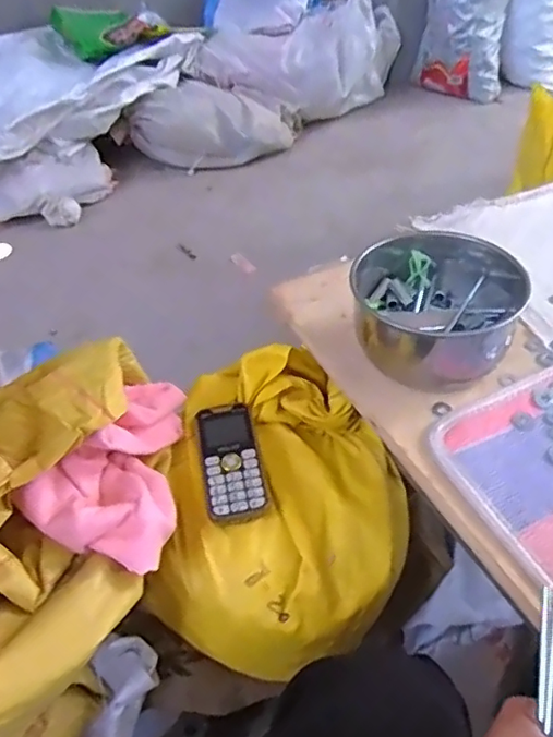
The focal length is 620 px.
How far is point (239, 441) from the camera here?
1.985 feet

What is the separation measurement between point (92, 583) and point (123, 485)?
8.9 cm

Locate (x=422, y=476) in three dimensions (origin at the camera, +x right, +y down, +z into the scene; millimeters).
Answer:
(125, 93, 526)

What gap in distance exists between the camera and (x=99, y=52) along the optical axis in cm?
190.0

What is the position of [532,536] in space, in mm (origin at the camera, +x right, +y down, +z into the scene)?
(196, 129, 467)

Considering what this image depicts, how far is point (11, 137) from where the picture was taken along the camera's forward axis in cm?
172.8

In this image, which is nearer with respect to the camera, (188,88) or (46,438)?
(46,438)

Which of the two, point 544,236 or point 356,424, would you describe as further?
point 544,236

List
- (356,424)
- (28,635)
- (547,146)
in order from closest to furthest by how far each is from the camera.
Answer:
(28,635) → (356,424) → (547,146)

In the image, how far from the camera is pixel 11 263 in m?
1.705

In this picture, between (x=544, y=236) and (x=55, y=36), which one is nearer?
(x=544, y=236)

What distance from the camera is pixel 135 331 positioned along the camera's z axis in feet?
5.304

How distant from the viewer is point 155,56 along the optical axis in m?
1.916

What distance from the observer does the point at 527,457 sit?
524 mm

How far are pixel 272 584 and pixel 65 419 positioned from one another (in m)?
0.226

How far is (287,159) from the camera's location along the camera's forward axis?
80.71 inches

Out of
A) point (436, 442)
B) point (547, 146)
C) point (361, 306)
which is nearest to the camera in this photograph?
point (436, 442)

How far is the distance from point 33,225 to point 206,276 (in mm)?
537

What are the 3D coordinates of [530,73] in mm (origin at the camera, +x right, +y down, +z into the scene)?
(1016, -1180, 2397)

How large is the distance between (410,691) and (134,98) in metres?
1.914

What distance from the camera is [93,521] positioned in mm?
518

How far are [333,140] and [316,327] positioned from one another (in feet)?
5.247

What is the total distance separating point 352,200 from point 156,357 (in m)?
0.770
